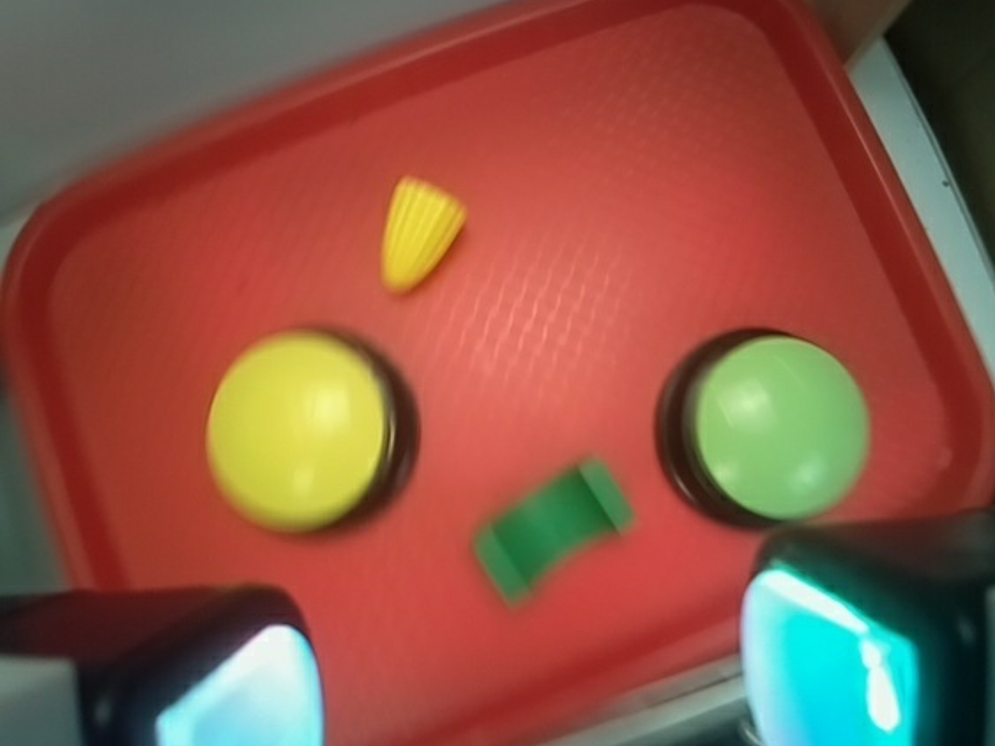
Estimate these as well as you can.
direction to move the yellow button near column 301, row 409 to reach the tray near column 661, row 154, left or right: right
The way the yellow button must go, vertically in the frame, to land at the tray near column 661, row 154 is up.
